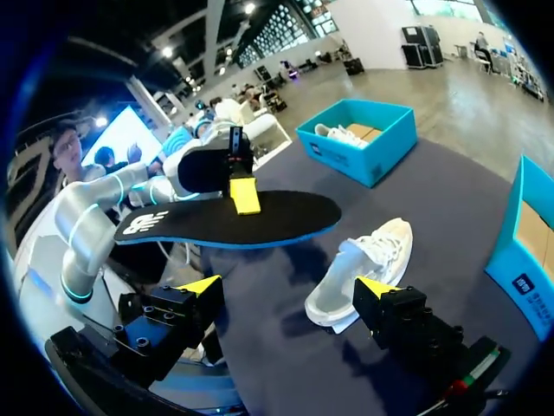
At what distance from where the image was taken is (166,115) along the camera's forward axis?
180.98 inches

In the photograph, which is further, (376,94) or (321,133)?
(376,94)

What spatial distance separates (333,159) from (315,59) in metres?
7.071

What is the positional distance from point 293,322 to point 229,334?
0.206 metres

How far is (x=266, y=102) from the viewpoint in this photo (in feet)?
13.999

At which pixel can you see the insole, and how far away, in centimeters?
[235,220], 15.8 centimeters

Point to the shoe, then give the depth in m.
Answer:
(364,268), 0.297 m

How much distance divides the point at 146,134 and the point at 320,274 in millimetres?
5991

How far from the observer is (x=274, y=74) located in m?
5.248

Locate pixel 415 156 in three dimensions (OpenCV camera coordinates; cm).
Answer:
(42.7, -19.1, 48.5)

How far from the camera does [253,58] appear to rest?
470.5cm

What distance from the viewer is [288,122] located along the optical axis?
136.96 inches

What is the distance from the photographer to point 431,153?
455 mm

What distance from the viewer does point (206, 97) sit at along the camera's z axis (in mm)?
5087

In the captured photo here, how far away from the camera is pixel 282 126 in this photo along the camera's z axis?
3459 millimetres

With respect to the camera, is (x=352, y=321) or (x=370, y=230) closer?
(x=352, y=321)

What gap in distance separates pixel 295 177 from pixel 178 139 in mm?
2743

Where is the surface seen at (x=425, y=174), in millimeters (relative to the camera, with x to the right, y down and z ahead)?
(412, -116, 430)

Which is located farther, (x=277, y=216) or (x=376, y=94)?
(x=376, y=94)
